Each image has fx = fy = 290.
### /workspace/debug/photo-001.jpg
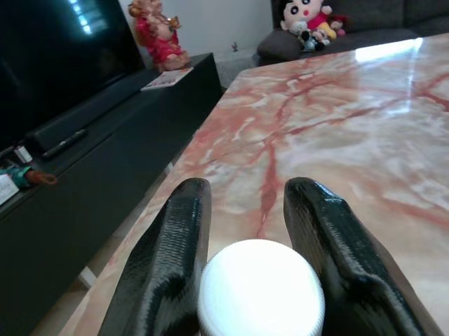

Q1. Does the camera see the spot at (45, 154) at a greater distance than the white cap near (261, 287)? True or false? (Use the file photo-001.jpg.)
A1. true

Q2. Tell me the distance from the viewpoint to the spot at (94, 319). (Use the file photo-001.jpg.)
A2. 227 mm

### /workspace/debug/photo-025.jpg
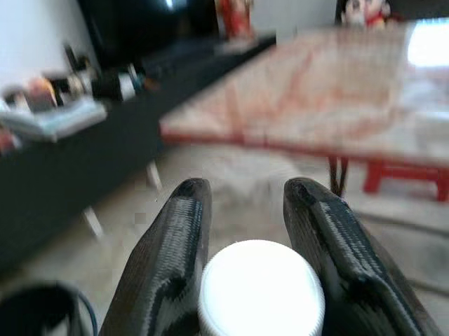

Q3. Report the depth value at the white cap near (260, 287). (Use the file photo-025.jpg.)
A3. 62 mm

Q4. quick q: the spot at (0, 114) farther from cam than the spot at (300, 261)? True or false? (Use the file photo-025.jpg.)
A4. true

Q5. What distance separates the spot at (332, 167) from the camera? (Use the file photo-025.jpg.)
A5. 941 mm

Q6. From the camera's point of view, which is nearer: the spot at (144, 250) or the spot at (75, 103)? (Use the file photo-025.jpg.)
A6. the spot at (144, 250)

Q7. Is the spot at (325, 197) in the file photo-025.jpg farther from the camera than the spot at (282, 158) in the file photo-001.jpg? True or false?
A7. false

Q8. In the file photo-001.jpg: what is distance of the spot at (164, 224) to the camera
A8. 66 mm

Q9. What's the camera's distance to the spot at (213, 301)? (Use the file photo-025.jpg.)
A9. 61 mm

